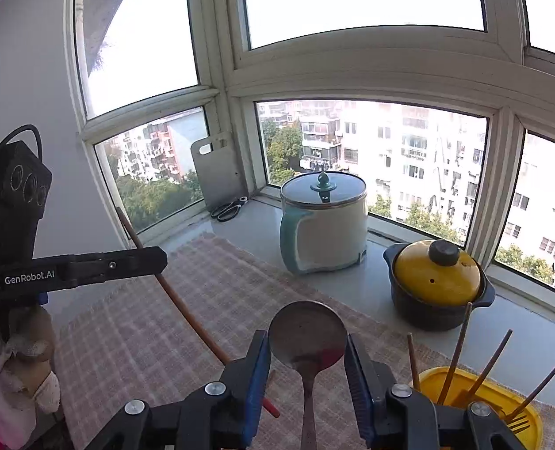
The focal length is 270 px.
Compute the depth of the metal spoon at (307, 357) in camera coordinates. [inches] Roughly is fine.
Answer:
4 inches
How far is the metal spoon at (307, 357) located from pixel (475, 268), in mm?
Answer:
379 millimeters
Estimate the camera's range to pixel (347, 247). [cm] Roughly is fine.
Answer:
50 centimeters
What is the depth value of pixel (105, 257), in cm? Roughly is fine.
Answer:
14 centimeters
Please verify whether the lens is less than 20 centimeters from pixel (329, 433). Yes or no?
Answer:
no
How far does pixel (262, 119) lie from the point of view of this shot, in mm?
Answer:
791 millimeters
